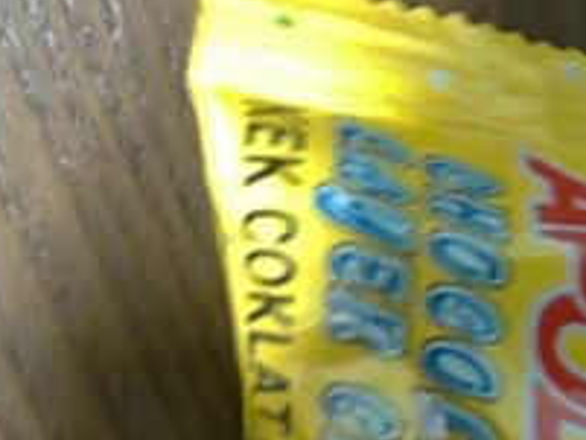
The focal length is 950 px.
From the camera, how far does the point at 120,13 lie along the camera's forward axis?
0.08 meters

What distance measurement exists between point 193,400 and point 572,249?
1.73 inches

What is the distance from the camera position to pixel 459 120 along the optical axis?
0.233 ft

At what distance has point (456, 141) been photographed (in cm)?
6.9

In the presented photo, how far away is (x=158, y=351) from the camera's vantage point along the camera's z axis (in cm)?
9.1

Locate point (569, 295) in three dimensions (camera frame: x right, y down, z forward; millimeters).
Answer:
(19, 5, 65)

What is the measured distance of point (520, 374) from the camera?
0.209 feet

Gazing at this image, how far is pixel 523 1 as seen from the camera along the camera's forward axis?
87mm

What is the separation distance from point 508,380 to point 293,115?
0.081ft

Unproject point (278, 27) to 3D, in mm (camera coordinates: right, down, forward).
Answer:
(-1, -15, 78)

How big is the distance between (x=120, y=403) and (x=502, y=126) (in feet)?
0.15

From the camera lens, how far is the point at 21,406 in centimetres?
9.0

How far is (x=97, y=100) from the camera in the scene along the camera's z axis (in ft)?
0.27

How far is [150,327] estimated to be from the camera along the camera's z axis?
0.09 m

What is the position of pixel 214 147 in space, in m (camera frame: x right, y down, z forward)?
(-0.006, -0.005, 0.071)
